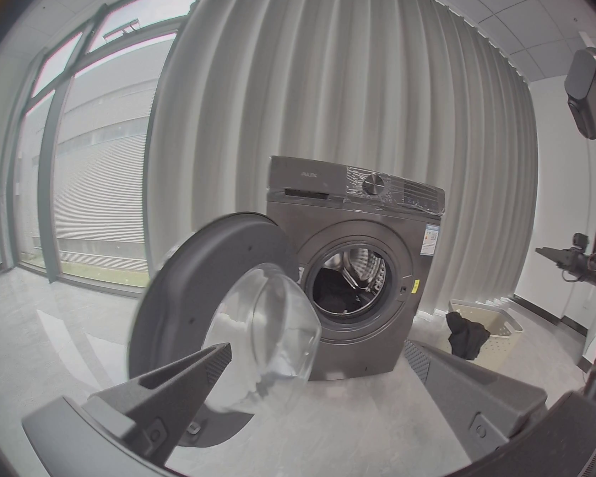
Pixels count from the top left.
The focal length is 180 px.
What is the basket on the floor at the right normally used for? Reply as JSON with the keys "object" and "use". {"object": "basket", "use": "holding or carrying laundry"}
Estimate depth: the surface at (282, 125). [m] A rough figure will do. 0.81 m.
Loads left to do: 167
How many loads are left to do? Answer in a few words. 167 loads
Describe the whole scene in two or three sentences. A dark grey front-loading washing machine stands on a pale floor with its round door wide open and dark fabric inside the drum. Behind it hangs a long grey pleated curtain, with tall windows to the left and a light-coloured basket with a dark cloth over its edge to the right. Two gripper jaws reach in from the bottom of the view.
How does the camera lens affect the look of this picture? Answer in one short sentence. The wide-angle lens bends straight lines into curves, especially toward the edges.
